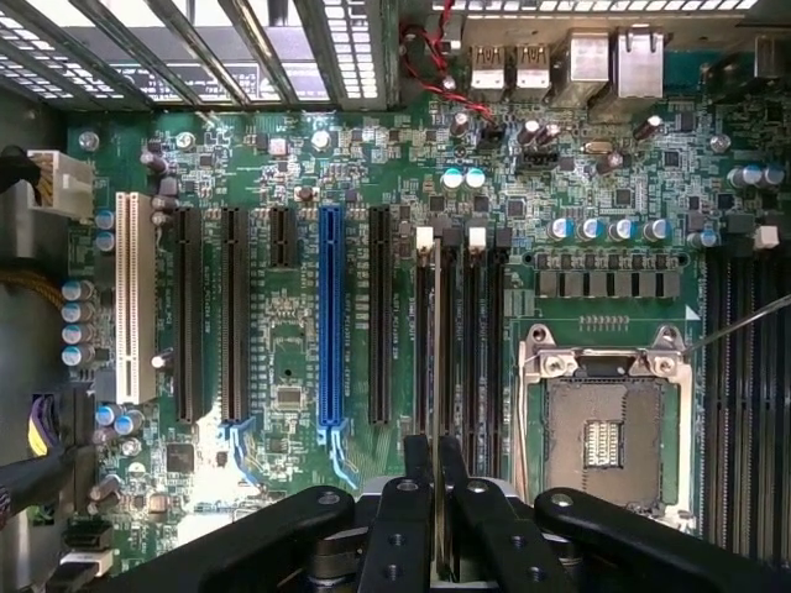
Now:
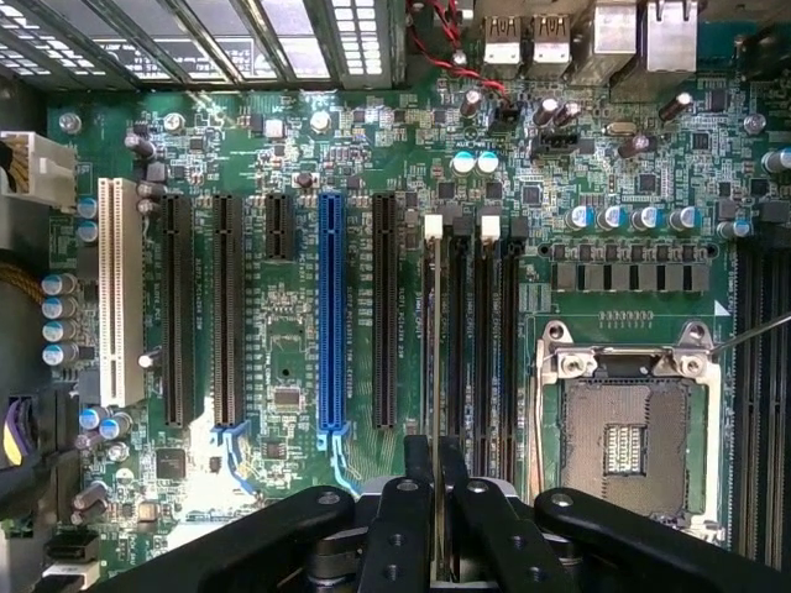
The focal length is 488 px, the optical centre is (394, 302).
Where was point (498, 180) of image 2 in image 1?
[485, 195]
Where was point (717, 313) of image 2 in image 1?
[688, 317]
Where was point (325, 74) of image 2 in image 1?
[325, 97]
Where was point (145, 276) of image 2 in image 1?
[157, 283]
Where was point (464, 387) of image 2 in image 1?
[453, 386]
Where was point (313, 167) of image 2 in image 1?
[314, 182]
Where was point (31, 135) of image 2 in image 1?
[56, 153]
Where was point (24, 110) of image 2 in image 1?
[45, 129]
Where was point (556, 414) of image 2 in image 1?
[540, 411]
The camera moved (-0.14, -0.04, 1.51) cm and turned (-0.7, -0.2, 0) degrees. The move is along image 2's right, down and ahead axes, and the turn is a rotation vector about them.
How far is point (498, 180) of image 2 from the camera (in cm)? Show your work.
In image 1: (485, 195)
Lens distortion: small
Corrected for the turn = (485, 195) rotated by (0.7, 0.2, 0) degrees = (487, 189)
Parallax in x = 487 - 498 = -11 px
Pixels from centre = 487 - 394 = 93 px
Depth = (focal length * move right - pixels from centre * move ahead) / parallax = (488 * (-0.14) - 93 * 1.51) / (-11) = (-68.32 - 140.43) / (-11) = -208.75 / (-11) = 19.0 cm
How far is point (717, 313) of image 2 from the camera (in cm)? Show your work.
In image 1: (688, 317)
Lens distortion: small
Corrected for the turn = (688, 317) rotated by (0.7, 0.2, 0) degrees = (690, 311)
Parallax in x = 690 - 717 = -27 px
Pixels from centre = 690 - 394 = 296 px
Depth = (focal length * move right - pixels from centre * move ahead) / parallax = (488 * (-0.14) - 296 * 1.51) / (-27) = (-68.32 - 446.96) / (-27) = -515.28 / (-27) = 19.1 cm
